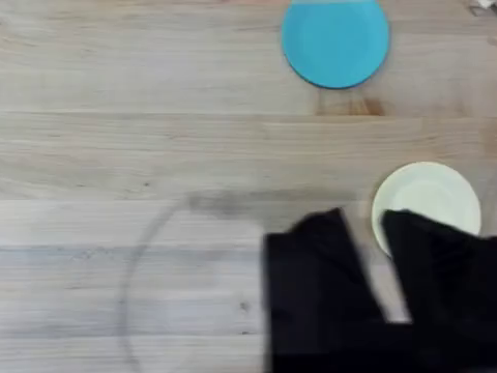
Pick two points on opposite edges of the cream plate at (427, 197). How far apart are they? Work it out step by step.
Physical size: about 11.5 cm
Edges: (371, 218), (474, 190)
Apparent size = sqrt((474 - 371)^2 + (218 - 190)^2) = 107 px
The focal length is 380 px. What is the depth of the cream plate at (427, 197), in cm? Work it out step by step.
Depth = focal length * physical size / apparent size = 380 * 11.5 / 107 = 40.8 cm
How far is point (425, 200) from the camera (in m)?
0.401
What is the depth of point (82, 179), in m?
0.390
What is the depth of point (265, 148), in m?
0.399
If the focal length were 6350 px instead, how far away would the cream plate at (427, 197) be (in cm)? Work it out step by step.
Depth = focal length * physical size / apparent size = 6350 * 11.5 / 107 = 682.5 cm
